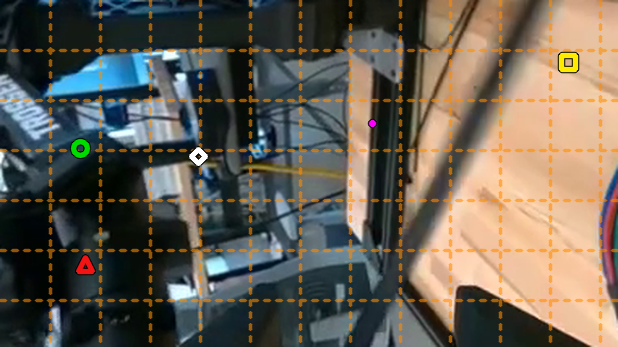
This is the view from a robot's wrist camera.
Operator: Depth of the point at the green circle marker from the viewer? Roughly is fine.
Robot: 31 centimeters
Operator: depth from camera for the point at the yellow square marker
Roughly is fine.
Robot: 40 centimeters
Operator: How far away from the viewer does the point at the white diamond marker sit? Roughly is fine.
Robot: 108 centimeters
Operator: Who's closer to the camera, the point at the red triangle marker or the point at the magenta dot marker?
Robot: the point at the red triangle marker
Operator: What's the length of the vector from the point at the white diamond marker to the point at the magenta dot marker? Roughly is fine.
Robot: 47 centimeters
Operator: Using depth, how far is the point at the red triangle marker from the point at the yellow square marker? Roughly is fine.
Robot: 36 centimeters
